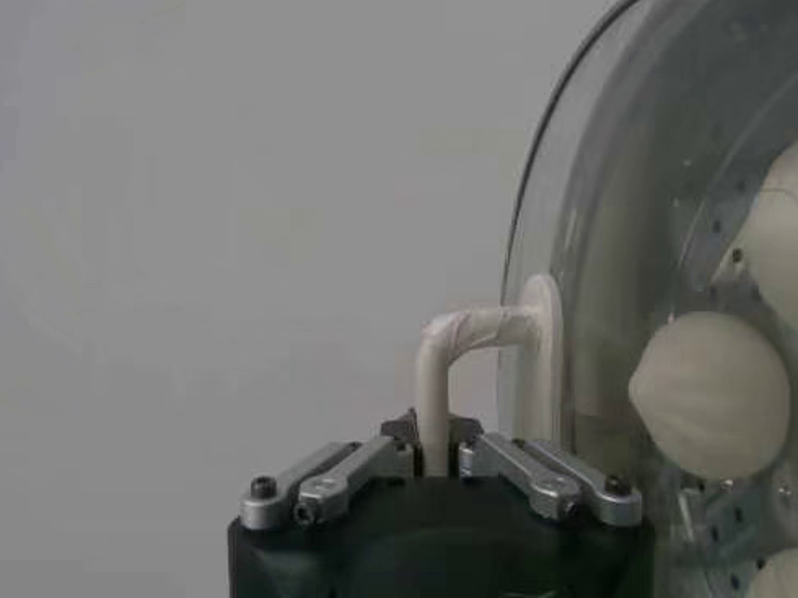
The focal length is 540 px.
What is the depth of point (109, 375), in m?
0.445
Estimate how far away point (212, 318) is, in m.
0.447
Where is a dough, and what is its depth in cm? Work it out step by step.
Position in the image: (710, 378)
Endpoints: (651, 432), (778, 360)
Size in the image = sqrt((778 - 651)^2 + (432 - 360)^2) = 146 px
True size ≈ 5.8 cm
Distance = focal length * true size / size in the image = 540 * 5.8 / 146 = 21.5 cm
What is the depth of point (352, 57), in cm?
45.1
